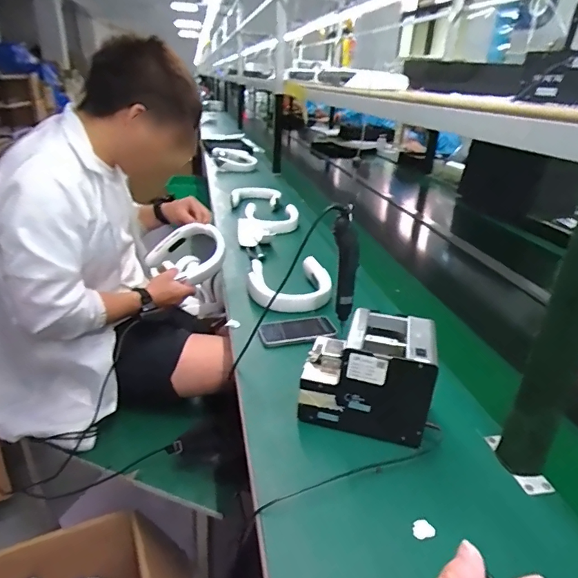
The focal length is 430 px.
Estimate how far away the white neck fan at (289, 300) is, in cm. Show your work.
Edges: (247, 288), (332, 284)
Actual span ≈ 20.3 cm
Span in the image = √((332 − 247)² + (288 − 284)²) = 85 px
Distance from the camera = focal length × actual span ÷ span in the image = 430 × 20.3 ÷ 85 = 102.7 cm
